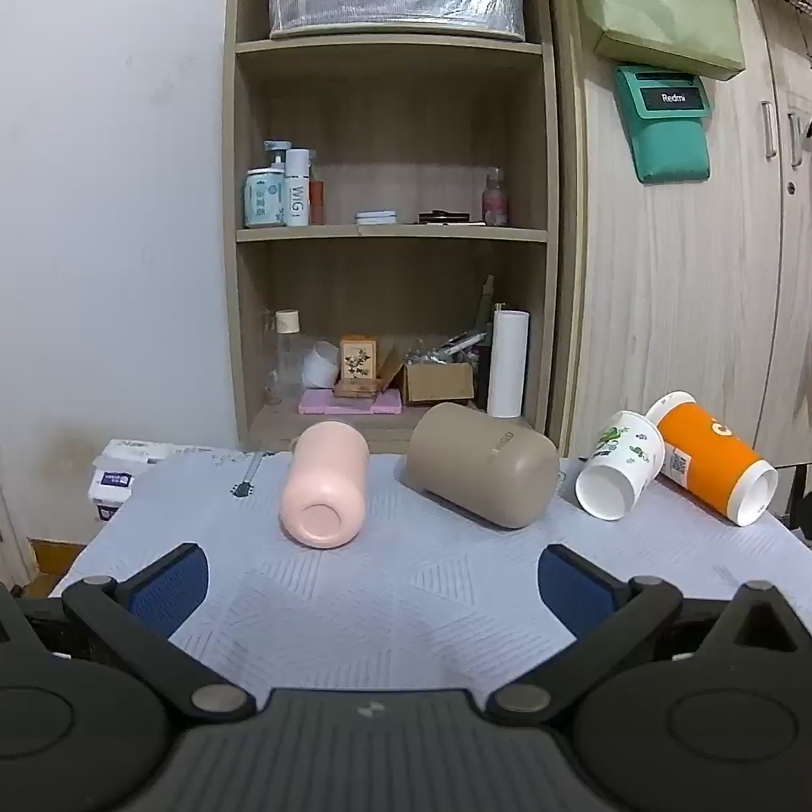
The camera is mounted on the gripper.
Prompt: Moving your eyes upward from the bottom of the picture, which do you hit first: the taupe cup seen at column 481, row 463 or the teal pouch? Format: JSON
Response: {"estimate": "the taupe cup"}

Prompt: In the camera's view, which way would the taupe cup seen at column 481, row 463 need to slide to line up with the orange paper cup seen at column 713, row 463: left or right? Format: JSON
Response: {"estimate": "right"}

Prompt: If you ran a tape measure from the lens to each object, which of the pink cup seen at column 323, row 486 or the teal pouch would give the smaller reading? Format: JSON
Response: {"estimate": "the pink cup"}

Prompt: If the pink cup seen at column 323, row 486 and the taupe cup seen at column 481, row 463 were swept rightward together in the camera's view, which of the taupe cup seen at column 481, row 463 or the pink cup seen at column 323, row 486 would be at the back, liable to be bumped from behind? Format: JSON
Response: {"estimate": "the pink cup"}

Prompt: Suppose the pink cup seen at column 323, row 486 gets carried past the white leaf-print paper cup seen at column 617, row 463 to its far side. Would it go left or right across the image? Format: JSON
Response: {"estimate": "right"}

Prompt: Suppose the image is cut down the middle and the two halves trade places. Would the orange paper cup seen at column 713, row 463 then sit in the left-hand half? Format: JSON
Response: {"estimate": "yes"}

